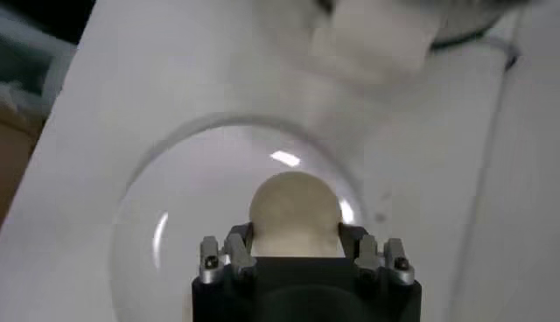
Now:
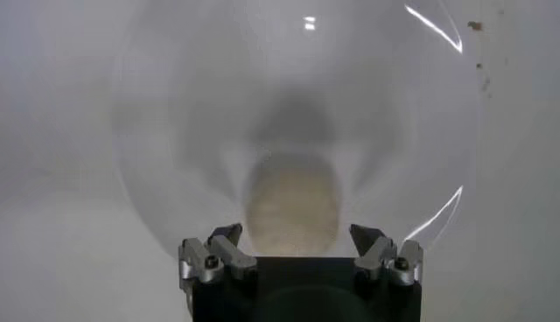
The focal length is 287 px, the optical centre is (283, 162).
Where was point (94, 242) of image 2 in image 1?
[66, 292]
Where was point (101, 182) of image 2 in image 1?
[91, 250]
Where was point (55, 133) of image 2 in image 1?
[73, 206]
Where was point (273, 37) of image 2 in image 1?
[246, 190]
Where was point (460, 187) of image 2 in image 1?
out of view
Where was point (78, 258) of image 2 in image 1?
[48, 301]
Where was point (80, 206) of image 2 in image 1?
[67, 262]
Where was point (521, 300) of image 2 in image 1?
out of view
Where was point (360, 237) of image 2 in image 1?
on the gripper
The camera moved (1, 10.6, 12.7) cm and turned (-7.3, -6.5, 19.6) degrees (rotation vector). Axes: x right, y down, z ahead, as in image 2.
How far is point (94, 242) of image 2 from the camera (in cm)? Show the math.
In image 1: (66, 292)
Lens distortion: small
Without the rotation = (66, 292) rotated by (7.3, 6.5, -19.6) degrees = (165, 295)
Parallax in x = 165 − 94 = 71 px
Pixels from centre = 165 − 283 = -118 px
Depth = (focal length × move right − pixels from centre × move ahead) ÷ parallax = (287 × 1 − (-118) × 12.7) ÷ 71 = (287 − (-1498.6)) ÷ 71 = 1785.6 ÷ 71 = 25.1 cm
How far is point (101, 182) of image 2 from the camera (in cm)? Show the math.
In image 1: (91, 250)
Lens distortion: small
Without the rotation = (91, 250) rotated by (7.3, 6.5, -19.6) degrees = (171, 256)
Parallax in y = 256 − 182 = 74 px
Pixels from centre = 256 − 162 = 94 px
Depth = (focal length × move down − pixels from centre × move ahead) ÷ parallax = (287 × 10.6 − 94 × 12.7) ÷ 74 = (3042.2 − 1193.8) ÷ 74 = 1848.4 ÷ 74 = 25.0 cm
